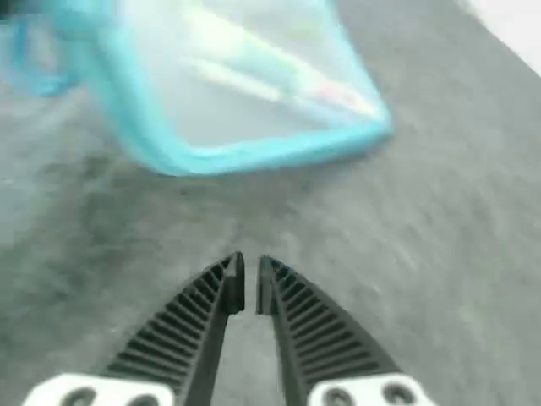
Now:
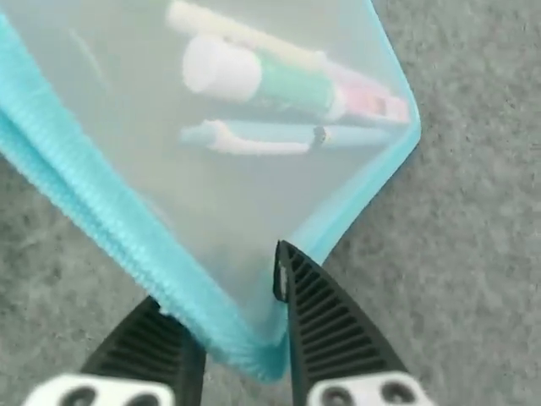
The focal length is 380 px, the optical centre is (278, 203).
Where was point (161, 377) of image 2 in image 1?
on the gripper
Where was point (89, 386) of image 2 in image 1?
on the gripper
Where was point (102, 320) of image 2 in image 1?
[234, 383]
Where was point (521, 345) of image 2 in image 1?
out of view
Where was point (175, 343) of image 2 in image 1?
on the gripper
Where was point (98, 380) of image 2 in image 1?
on the gripper
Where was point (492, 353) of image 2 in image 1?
out of view
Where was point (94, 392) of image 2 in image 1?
on the gripper
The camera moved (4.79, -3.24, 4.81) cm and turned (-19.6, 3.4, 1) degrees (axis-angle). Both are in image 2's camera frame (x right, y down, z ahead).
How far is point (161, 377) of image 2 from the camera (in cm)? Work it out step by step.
In image 1: it moves with the camera, so can't triangulate
Depth by eye ~ 8.1 cm
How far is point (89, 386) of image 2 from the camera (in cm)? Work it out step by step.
In image 1: it moves with the camera, so can't triangulate
Depth by eye ~ 7.3 cm
